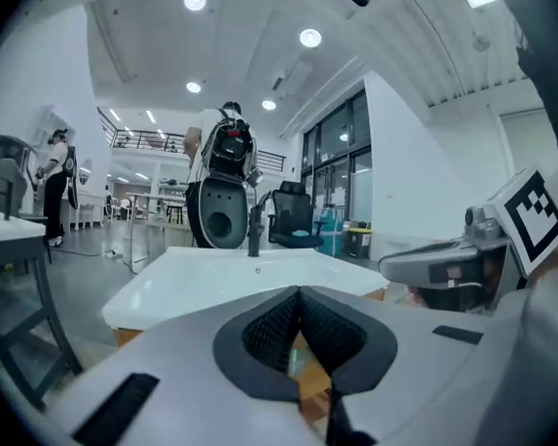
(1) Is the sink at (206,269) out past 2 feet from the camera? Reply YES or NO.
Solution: NO.
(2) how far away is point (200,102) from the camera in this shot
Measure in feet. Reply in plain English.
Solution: Point (200,102) lies at roughly 15.1 feet from the camera.
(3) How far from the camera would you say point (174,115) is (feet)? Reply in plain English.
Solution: Seen from the camera, point (174,115) lies at a depth of 15.3 feet.
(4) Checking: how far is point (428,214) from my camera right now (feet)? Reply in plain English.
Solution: The range from the camera to point (428,214) is 5.5 feet.
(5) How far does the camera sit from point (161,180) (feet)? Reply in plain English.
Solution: Along the camera's viewing axis, point (161,180) is 16.0 feet out.
